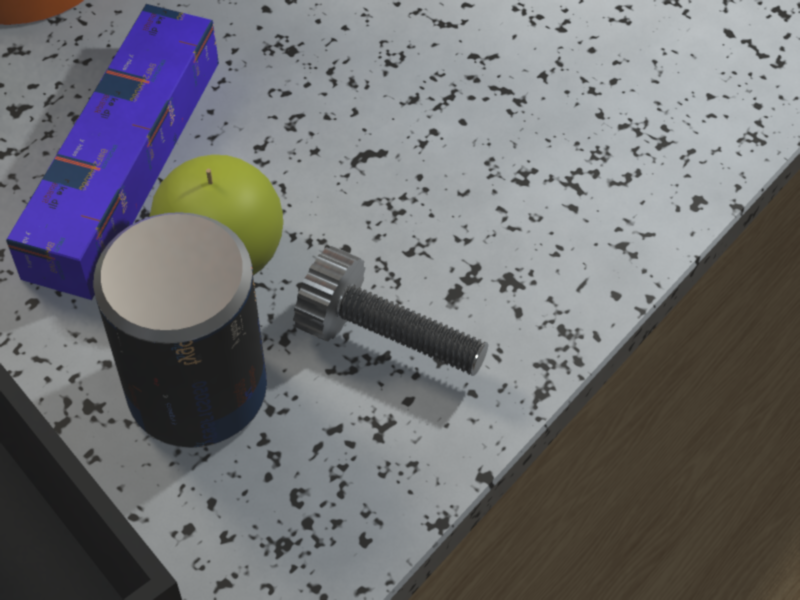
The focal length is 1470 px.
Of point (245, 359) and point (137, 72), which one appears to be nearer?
point (245, 359)

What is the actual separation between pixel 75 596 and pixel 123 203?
22.3 centimetres

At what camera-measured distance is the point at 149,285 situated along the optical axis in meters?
0.680

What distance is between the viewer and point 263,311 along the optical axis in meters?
0.804

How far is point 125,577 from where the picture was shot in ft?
2.135

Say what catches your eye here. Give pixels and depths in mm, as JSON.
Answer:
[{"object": "box", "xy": [114, 150], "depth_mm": 816}, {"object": "bolt", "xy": [346, 302], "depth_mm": 772}]

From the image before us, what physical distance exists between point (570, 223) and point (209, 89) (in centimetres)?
23.6

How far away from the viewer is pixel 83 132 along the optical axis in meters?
0.823

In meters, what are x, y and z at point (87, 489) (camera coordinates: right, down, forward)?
(-0.130, 0.079, 0.610)

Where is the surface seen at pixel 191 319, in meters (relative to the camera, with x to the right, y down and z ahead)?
(-0.095, 0.009, 0.669)

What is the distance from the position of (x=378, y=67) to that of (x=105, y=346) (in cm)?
25.0

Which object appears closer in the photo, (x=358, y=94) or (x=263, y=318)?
(x=263, y=318)

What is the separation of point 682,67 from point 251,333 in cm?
35.4

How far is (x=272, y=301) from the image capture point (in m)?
0.807

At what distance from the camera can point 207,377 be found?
69.9 cm

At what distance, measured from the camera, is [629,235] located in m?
0.834

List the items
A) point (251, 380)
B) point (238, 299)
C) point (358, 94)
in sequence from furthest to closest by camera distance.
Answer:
point (358, 94)
point (251, 380)
point (238, 299)

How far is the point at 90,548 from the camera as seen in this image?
0.697 meters
